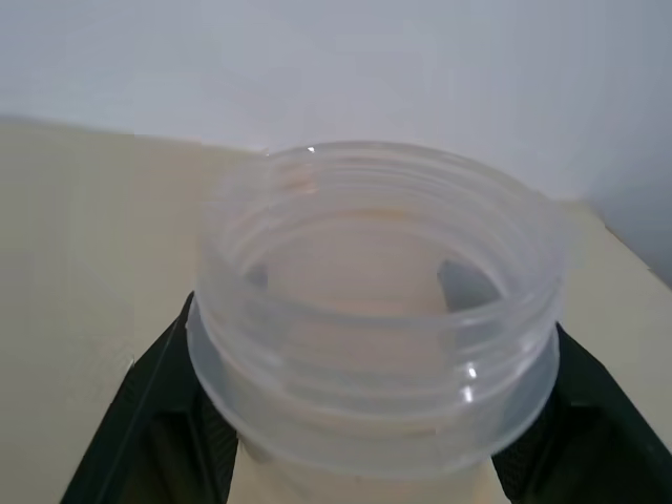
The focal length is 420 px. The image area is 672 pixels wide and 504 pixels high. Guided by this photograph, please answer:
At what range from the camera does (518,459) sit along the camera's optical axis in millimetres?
73

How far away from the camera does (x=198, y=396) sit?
64mm

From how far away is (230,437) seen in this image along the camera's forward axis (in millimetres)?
92

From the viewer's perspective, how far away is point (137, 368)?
0.067 meters

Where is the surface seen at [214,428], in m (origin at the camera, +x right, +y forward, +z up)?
(-0.019, 0.069, -0.030)

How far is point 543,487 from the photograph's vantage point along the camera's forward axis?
7.0 cm

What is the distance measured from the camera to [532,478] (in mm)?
70

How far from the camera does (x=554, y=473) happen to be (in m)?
0.068

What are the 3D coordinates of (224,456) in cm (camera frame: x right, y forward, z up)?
(-2.2, 8.7, -4.3)

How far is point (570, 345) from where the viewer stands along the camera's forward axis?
74 millimetres

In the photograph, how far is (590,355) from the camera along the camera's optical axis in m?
0.074
